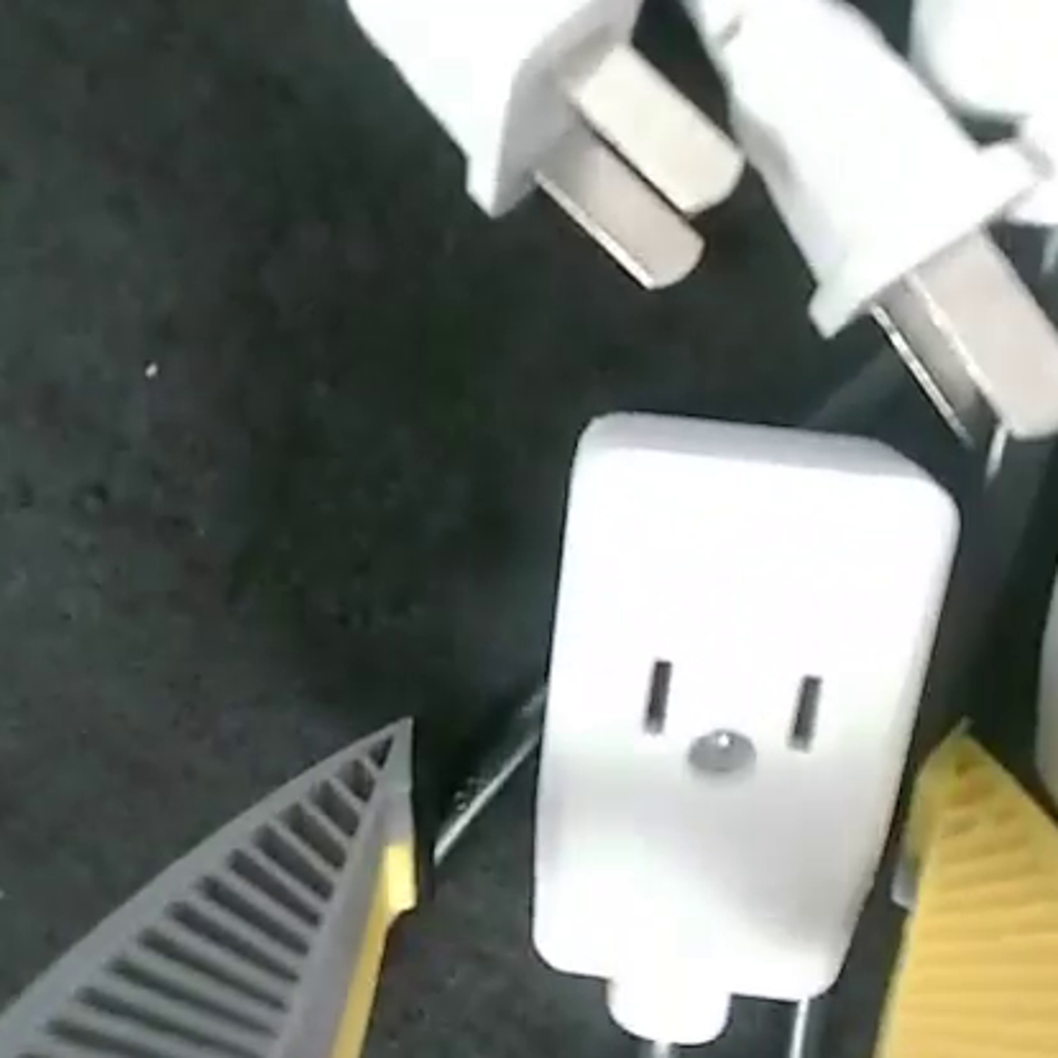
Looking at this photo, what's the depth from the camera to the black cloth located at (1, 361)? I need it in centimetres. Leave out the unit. 14.8
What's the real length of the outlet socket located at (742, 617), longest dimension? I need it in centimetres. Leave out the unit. 6.6
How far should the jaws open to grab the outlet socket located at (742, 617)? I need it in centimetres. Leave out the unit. 3.5
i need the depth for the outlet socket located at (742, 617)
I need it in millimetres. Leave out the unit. 109
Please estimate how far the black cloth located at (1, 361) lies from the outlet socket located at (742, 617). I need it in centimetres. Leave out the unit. 10.0
